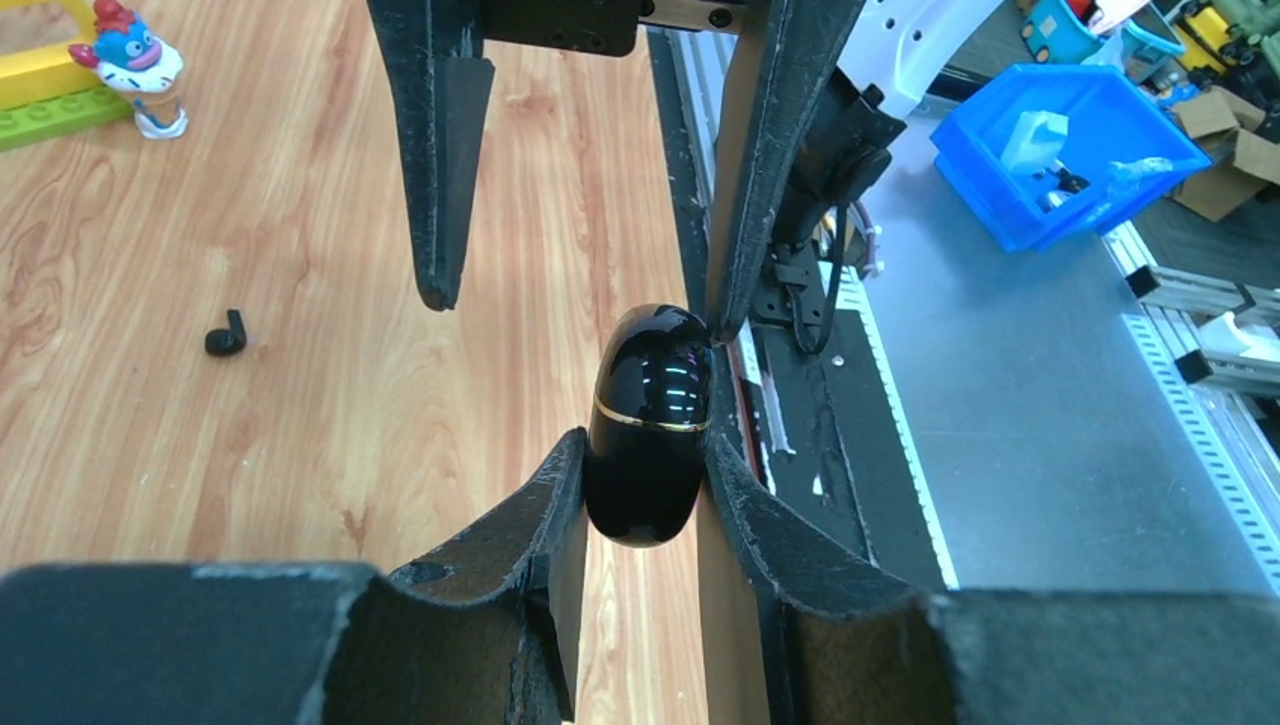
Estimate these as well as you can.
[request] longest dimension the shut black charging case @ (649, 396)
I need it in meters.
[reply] 0.045m
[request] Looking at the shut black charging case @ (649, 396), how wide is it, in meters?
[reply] 0.020m
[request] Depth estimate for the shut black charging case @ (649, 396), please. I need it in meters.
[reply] 0.113m
